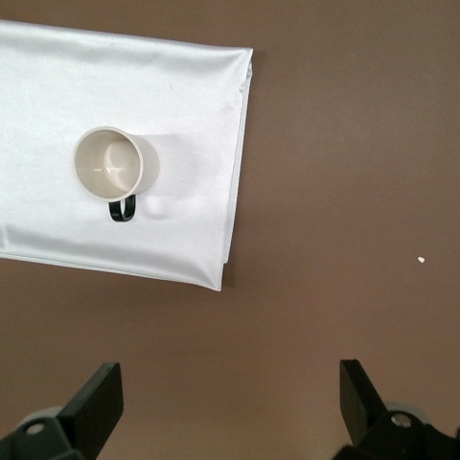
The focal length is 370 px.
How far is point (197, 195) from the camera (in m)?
0.553
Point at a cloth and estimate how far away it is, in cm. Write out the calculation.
Position in the image: (29, 86)
Edges: (74, 266), (100, 33)
Size in pixels = √((100 − 74)² + (266 − 33)²) = 234 px
Physical size ≈ 34.6 cm
Depth = focal length × physical size ÷ size in pixels = 370 × 34.6 ÷ 234 = 54.7 cm
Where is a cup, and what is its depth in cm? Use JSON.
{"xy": [116, 163], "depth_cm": 55.3}
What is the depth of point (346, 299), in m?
0.568
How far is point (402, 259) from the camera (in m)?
0.553
